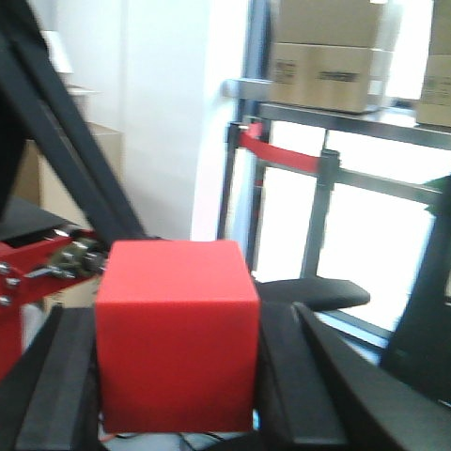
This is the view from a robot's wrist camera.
the magnetic block breadth (cm) = 3.2
the magnetic block range from camera (cm) = 9.1
